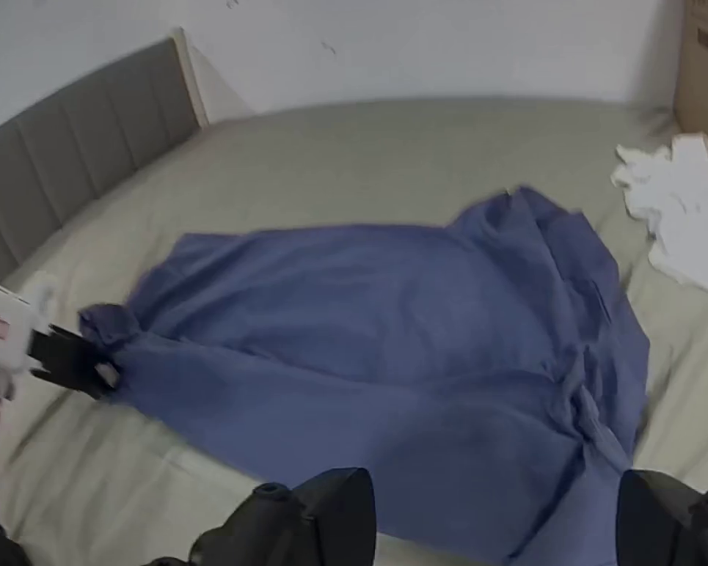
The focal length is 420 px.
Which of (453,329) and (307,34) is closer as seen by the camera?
(453,329)

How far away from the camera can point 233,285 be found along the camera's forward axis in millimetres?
471

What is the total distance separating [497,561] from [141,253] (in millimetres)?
687

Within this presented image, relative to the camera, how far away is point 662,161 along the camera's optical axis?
471 millimetres

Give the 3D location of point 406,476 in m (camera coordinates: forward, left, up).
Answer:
(0.245, -0.027, -0.121)

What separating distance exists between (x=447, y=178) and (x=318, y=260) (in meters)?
0.25

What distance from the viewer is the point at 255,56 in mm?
1233

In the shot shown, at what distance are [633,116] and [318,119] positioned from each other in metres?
0.77

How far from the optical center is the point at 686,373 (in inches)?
9.68

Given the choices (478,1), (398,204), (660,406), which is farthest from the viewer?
(478,1)

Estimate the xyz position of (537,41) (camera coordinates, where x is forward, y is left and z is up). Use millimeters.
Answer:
(828, -394, 594)

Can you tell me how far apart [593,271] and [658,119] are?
641 mm

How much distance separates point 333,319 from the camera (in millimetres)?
382

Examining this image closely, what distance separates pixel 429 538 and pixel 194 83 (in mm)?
1596

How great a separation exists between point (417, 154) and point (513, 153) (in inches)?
6.42

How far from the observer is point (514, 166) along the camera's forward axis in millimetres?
586

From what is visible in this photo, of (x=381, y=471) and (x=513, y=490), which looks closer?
(x=513, y=490)

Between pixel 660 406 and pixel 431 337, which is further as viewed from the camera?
pixel 431 337

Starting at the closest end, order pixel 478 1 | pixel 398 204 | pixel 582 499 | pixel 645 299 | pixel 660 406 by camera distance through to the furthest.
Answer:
pixel 582 499, pixel 660 406, pixel 645 299, pixel 398 204, pixel 478 1

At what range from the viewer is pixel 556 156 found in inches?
23.28

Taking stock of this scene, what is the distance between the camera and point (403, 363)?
0.33m

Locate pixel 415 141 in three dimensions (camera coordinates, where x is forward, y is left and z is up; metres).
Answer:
(0.754, -0.105, 0.267)

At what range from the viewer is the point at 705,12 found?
44.0 cm
